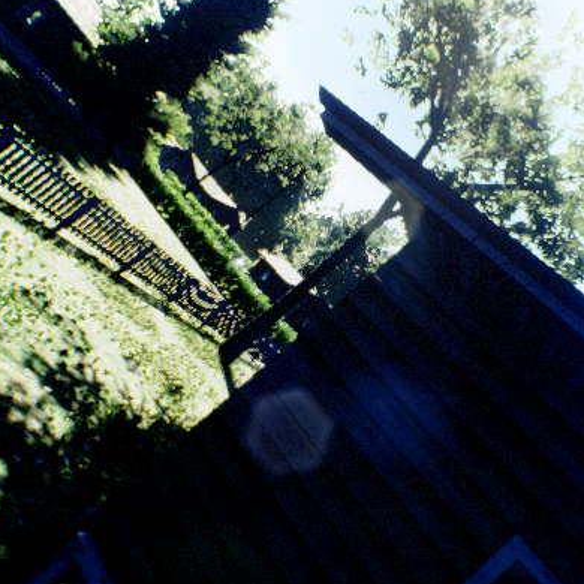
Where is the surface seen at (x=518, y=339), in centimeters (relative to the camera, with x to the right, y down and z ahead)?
(163, 34, 327)

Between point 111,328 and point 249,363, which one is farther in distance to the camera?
point 249,363

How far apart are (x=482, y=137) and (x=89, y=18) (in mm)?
28103

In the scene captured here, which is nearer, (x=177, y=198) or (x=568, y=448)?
(x=568, y=448)

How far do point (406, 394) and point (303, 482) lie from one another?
993 millimetres

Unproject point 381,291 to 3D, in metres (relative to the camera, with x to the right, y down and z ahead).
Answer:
(0.74, 0.00, 3.86)

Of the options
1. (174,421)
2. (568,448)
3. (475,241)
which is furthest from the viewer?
(174,421)

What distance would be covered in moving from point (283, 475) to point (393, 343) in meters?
1.28

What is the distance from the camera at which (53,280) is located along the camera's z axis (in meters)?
10.4

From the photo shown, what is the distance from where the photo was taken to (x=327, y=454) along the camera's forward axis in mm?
3488

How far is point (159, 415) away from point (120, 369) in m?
1.20

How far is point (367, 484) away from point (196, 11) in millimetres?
35463

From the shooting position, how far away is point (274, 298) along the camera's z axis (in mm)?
68461

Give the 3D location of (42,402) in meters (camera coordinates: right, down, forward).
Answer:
(-3.31, 1.50, 6.84)

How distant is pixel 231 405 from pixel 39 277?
757 cm

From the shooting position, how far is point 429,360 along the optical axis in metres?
3.51

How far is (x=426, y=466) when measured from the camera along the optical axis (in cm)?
322

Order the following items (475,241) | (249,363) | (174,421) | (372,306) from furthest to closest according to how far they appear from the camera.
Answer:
1. (249,363)
2. (174,421)
3. (372,306)
4. (475,241)

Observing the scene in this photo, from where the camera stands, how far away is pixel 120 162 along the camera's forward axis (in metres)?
42.1

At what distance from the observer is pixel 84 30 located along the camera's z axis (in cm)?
3314

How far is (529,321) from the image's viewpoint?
9.43 ft

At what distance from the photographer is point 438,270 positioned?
12.4ft

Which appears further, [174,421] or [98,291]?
[98,291]
